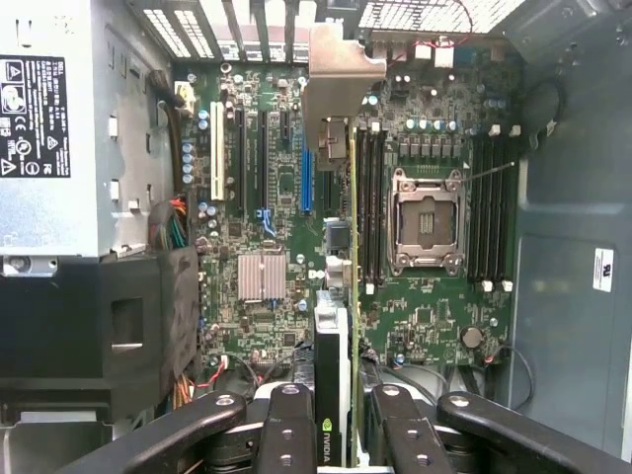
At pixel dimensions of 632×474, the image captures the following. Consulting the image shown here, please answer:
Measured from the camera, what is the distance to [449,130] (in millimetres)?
366

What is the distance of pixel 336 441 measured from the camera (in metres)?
0.119

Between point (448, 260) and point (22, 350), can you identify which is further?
point (448, 260)

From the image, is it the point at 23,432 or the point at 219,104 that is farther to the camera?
the point at 219,104

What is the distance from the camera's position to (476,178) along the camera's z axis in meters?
0.374

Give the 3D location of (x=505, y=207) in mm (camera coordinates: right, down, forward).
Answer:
(186, -33, 379)

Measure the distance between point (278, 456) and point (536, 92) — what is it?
0.385m

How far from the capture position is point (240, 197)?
0.356m

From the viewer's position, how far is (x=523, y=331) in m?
0.371

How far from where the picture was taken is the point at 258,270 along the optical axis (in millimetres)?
364

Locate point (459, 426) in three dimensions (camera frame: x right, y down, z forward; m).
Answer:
(0.035, 0.045, 0.093)

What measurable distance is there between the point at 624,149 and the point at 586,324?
0.129 meters

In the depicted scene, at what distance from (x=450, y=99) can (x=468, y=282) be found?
179 millimetres

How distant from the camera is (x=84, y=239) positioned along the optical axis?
21.5cm

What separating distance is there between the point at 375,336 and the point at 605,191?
0.224 meters

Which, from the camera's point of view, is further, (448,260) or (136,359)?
(448,260)

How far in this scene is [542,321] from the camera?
34.3 centimetres
